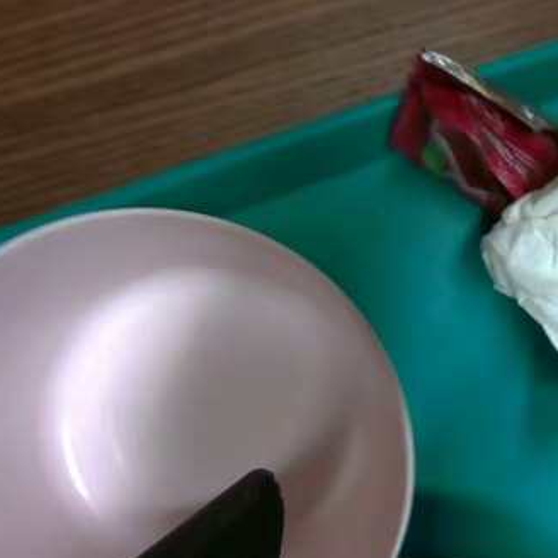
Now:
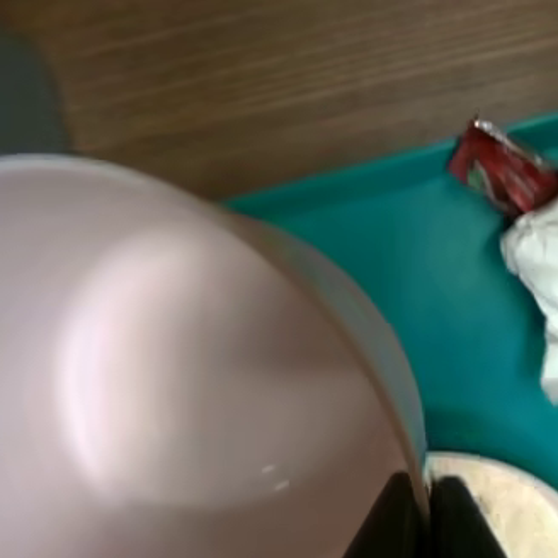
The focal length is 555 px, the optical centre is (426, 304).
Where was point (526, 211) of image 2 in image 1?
[519, 196]
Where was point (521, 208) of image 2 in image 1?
[510, 191]
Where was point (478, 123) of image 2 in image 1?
[429, 57]
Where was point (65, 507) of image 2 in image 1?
out of view
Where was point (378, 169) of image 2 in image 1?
[282, 152]
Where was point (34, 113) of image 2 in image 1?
out of view
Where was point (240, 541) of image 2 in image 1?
out of view
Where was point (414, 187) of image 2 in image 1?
[343, 178]
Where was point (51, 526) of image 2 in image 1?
out of view
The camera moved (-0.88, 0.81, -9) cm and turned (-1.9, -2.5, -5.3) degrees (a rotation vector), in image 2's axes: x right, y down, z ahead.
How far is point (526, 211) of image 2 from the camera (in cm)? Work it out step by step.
Match in image 1: (519, 196)
Lens distortion: small
Corrected for the turn = (519, 196) rotated by (1.9, 2.5, 5.3) degrees = (555, 186)
Disparity in x = 555 − 526 = 29 px
Pixels from centre = 555 − 426 = 129 px
Depth = (focal length × move right − pixels from centre × move ahead) / disparity = (555 × (-0.88) − 129 × (-9)) / 29 = (-488.4 − (-1161)) / 29 = 672.6 / 29 = 23.2 cm
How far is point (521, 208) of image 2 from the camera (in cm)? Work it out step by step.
Match in image 1: (510, 191)
Lens distortion: small
Corrected for the turn = (510, 191) rotated by (1.9, 2.5, 5.3) degrees = (547, 180)
Disparity in y = 180 − 208 = -28 px
Pixels from centre = 180 − 304 = -124 px
Depth = (focal length × move down − pixels from centre × move ahead) / disparity = (555 × 0.81 − (-124) × (-9)) / (-28) = (449.55 − 1116) / (-28) = -666.45 / (-28) = 23.8 cm
